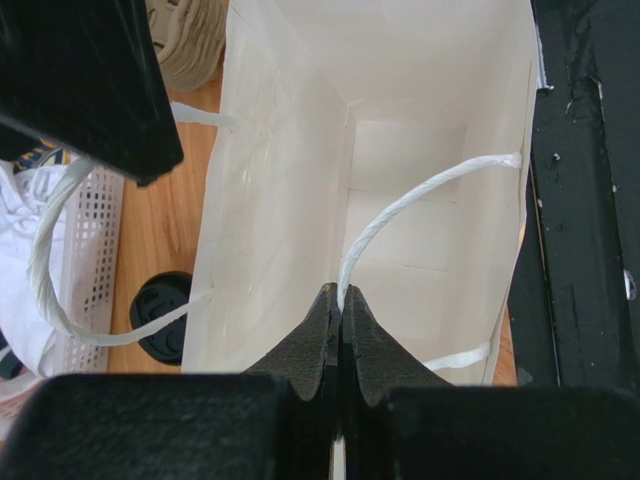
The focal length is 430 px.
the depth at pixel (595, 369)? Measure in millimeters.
About 371 millimeters
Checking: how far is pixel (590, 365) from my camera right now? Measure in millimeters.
About 373 millimeters
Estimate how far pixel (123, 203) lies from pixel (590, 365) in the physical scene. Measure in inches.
About 21.1 inches
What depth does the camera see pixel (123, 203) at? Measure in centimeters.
About 54.5 centimeters
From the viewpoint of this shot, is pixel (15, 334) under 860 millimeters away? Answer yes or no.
Yes
